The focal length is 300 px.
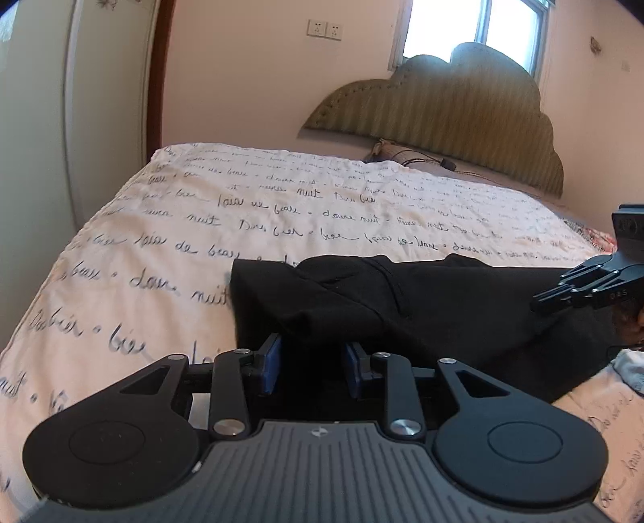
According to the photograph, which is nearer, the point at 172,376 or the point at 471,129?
the point at 172,376

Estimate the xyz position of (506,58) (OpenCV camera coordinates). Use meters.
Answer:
(1.144, -1.287, 1.208)

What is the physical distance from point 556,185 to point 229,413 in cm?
272.3

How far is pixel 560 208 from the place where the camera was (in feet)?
4.591

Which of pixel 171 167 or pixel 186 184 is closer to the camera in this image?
pixel 186 184

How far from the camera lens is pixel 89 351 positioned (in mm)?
153

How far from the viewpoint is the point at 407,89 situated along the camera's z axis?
1.303m

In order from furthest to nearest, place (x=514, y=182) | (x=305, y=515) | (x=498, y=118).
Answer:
(x=514, y=182) → (x=498, y=118) → (x=305, y=515)

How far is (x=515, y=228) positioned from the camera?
0.586m

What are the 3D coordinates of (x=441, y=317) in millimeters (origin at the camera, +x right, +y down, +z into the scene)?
(105, 40, 240)

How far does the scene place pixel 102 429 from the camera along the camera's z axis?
0.162 feet

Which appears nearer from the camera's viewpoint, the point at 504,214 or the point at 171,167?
the point at 171,167

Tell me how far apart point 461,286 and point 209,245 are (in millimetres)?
263

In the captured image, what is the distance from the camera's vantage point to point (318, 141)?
4.708 feet

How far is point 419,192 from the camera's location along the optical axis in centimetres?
62.1

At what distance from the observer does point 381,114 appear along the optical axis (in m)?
1.368

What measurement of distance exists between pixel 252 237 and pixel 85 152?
76.0 cm

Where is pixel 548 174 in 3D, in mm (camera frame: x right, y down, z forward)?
(1777, -743, 1729)

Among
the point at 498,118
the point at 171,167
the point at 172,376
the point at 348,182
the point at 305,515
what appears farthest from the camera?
the point at 498,118

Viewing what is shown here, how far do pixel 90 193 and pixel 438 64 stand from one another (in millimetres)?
1675

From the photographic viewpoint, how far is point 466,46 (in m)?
1.168

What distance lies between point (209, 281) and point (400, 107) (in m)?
1.493

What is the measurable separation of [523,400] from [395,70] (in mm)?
1656
